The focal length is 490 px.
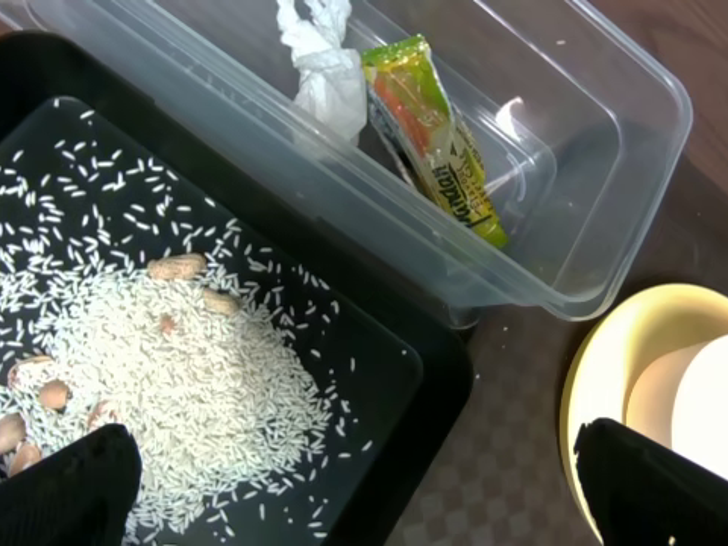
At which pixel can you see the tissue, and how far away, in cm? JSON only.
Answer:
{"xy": [326, 84], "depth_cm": 25.2}

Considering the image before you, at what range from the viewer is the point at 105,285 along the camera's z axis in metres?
0.237

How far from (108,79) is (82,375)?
0.459ft

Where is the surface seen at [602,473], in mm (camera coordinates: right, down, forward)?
(39, 33, 81)

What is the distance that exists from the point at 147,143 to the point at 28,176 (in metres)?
0.059

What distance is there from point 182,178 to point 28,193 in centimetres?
7.3

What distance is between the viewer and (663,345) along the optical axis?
0.316m

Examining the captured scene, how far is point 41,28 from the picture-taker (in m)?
0.243

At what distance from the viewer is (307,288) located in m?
0.267

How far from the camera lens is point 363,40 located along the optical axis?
0.298 meters

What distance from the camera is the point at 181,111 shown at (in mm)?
226

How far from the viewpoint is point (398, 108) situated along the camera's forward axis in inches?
10.84

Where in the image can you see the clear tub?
(593, 167)

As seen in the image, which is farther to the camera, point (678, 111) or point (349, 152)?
point (678, 111)

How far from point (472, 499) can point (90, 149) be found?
0.907 ft

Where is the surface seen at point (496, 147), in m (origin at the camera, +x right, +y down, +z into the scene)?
(0.084, -0.079, 0.313)

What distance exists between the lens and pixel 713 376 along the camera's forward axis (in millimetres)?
287

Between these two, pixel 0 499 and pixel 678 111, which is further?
pixel 678 111

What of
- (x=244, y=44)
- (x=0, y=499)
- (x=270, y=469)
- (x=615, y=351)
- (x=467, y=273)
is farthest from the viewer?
(x=615, y=351)
